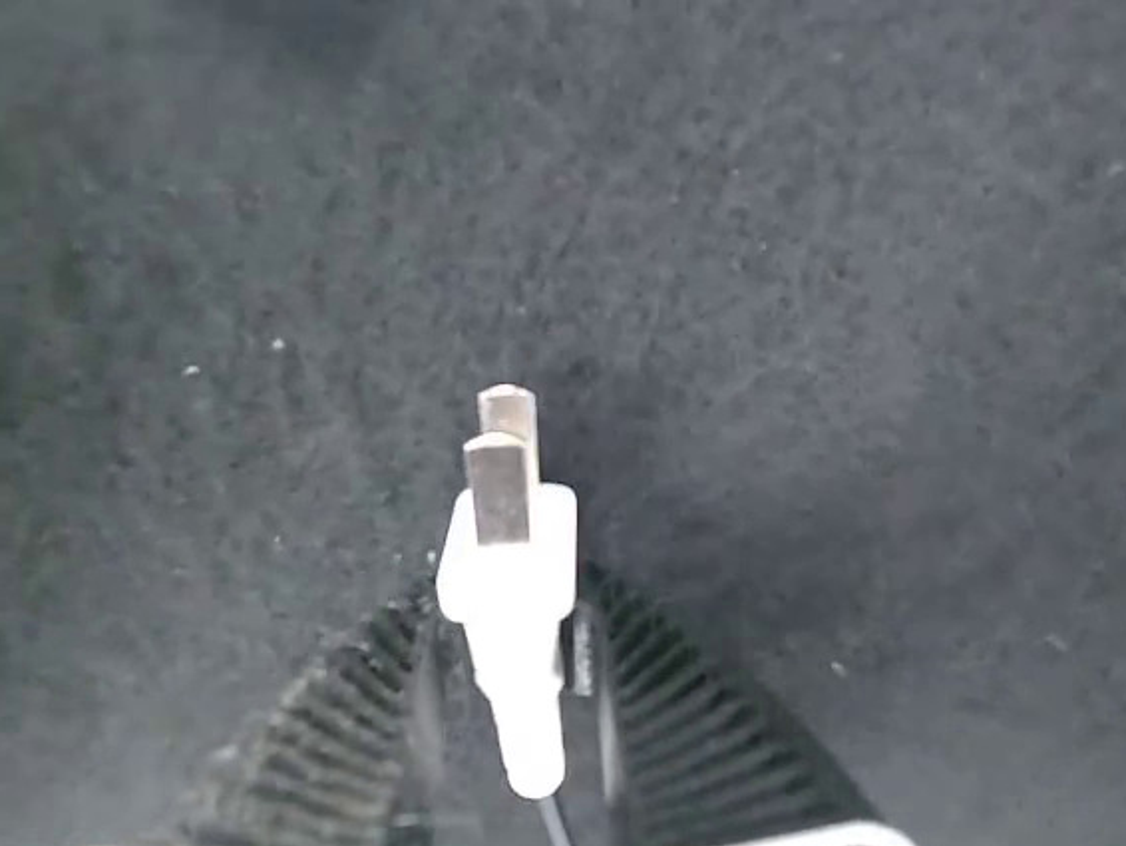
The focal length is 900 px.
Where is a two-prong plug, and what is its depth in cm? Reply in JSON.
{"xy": [510, 582], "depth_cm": 10.3}
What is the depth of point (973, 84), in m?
0.099
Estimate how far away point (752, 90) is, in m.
0.100
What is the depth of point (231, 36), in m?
0.098
